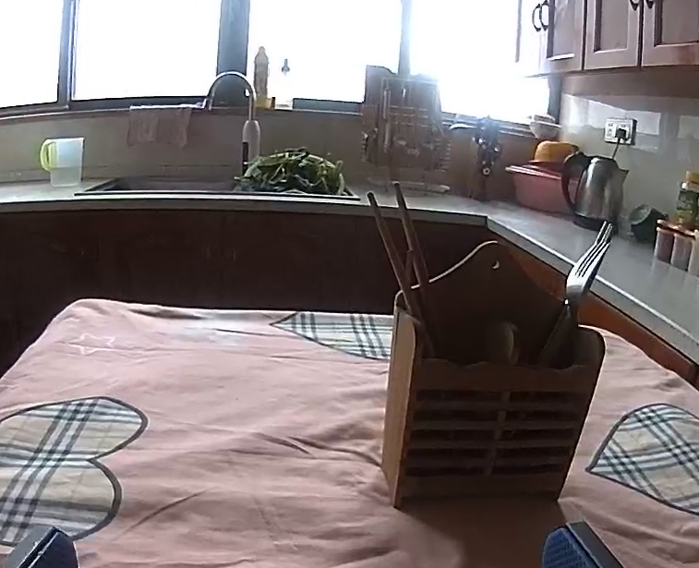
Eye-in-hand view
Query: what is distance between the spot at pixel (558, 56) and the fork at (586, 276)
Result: Straight-line distance, the spot at pixel (558, 56) to the fork at (586, 276): 61 inches.
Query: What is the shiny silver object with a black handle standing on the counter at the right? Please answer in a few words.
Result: A kettle
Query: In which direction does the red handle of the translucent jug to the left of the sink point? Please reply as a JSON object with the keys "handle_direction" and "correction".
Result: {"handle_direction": "left", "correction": "The handle of the jug is yellow-green, not red."}
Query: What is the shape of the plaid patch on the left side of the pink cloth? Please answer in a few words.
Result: A heart shape
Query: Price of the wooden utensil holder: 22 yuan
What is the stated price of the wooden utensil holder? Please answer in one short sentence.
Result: The stated price of the wooden utensil holder is 22 yuan.
